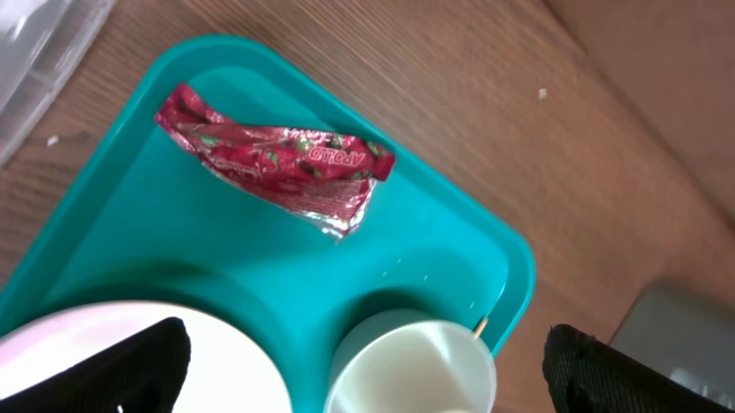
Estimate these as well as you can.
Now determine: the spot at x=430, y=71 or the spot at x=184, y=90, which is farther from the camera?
The spot at x=430, y=71.
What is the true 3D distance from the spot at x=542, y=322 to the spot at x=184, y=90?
12.9 inches.
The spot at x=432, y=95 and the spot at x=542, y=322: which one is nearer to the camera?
The spot at x=432, y=95.
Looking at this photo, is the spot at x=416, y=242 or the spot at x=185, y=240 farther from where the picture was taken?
The spot at x=416, y=242.
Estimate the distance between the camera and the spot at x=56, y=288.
8.4 inches.
